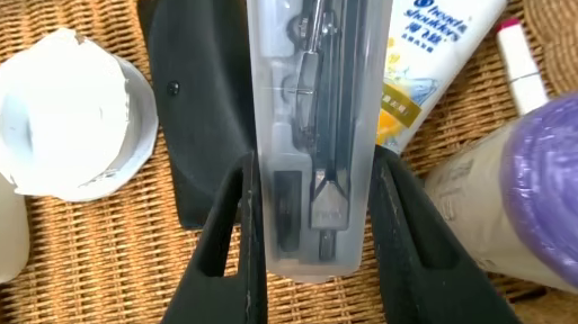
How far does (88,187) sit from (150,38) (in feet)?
0.347

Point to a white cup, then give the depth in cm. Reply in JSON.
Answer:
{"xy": [62, 114], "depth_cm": 23.4}

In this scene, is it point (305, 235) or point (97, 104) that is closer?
point (305, 235)

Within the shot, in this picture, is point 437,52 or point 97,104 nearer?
point 437,52

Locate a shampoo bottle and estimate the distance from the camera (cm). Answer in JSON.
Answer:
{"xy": [432, 50], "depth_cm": 20.4}

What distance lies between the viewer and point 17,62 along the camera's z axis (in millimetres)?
223

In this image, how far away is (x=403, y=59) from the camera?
203mm

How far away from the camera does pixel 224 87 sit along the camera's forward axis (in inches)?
8.35

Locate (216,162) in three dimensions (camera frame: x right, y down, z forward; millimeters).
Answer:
(-42, 0, 209)

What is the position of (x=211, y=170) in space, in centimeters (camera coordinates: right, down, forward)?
(-4.5, 0.5, 21.1)

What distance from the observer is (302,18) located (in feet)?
0.287

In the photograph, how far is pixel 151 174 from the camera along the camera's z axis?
247 millimetres

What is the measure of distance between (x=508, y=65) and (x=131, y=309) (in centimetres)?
27.7

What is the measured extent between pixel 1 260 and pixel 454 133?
293 mm

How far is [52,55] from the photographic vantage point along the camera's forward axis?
222mm

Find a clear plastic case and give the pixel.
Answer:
(317, 96)

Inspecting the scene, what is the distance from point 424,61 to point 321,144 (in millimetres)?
131

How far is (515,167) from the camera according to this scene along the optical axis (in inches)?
4.38

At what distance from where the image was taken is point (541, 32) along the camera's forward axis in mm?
215
